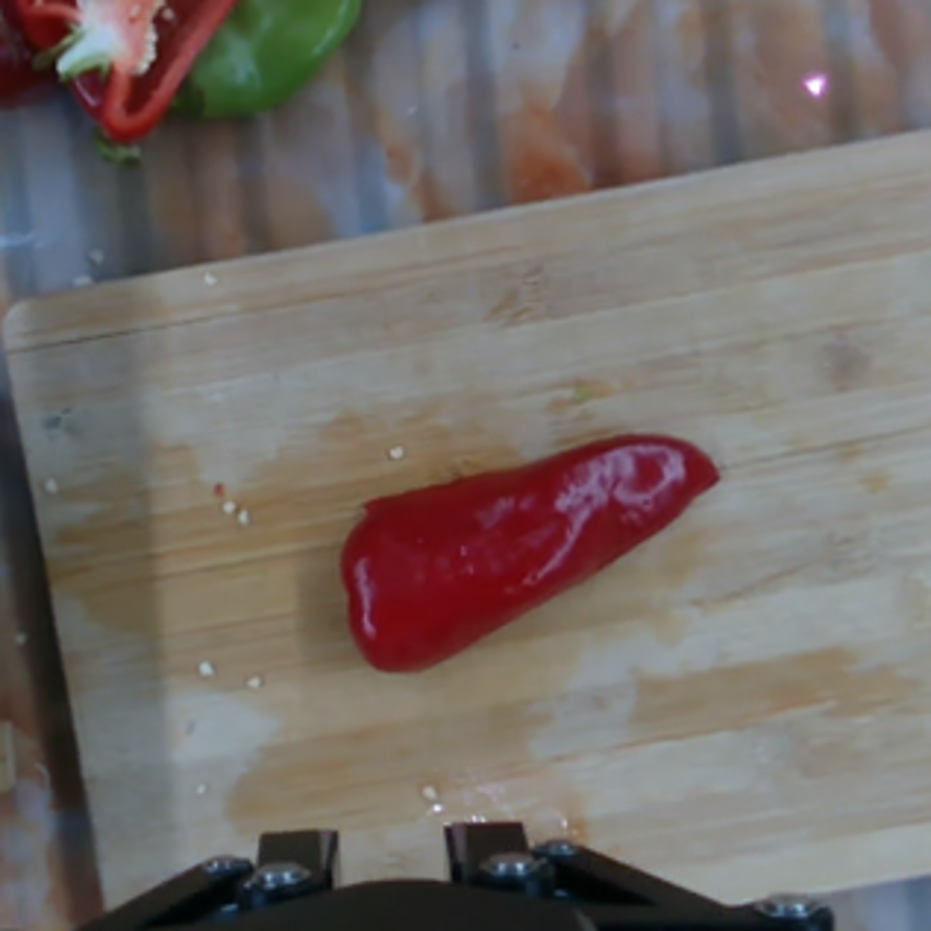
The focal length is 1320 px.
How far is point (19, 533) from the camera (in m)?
0.452
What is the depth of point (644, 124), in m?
0.448
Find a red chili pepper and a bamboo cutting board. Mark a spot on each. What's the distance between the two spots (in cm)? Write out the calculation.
Red chili pepper: pixel (465, 550), depth ≈ 41.3 cm
Bamboo cutting board: pixel (812, 712), depth ≈ 43.2 cm
Difference across the image ≈ 12.5 cm
Depth difference = 43.2 − 41.3 = 1.9 cm
Total distance = √(difference across the image² + depth difference²) = √(12.5² + 1.9²) = 12.6 cm
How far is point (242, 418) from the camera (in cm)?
43.4
